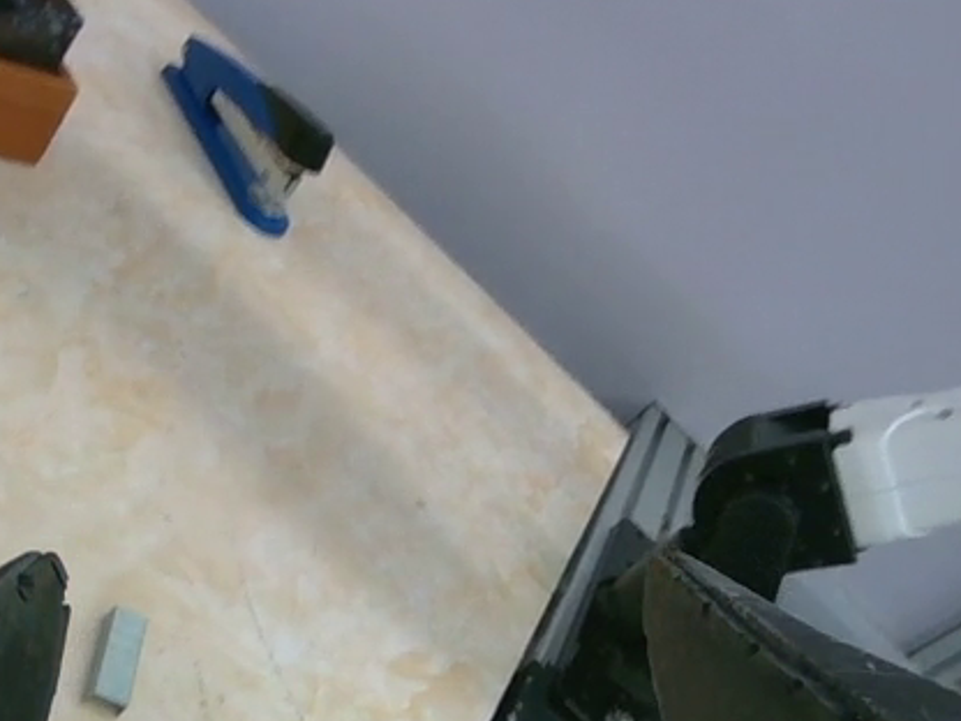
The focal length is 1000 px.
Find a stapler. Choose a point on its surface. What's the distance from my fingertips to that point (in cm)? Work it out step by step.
Where the fingertips would meet: at (351, 576), depth ≈ 14.9 cm
Stapler: at (271, 144), depth ≈ 58.7 cm
Ahead = object depth − fingertip depth = 58.7 − 14.9 = 43.8 cm
Right of the fingertips ≈ -4.7 cm
Down from the fingertips ≈ -19.7 cm
Straight-line distance = √(ahead² + right² + down²) = √(43.8² + (-4.7)² + (-19.7)²) = 48.3 cm
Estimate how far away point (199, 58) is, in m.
0.631
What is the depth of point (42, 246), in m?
0.455
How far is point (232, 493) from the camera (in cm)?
42.6
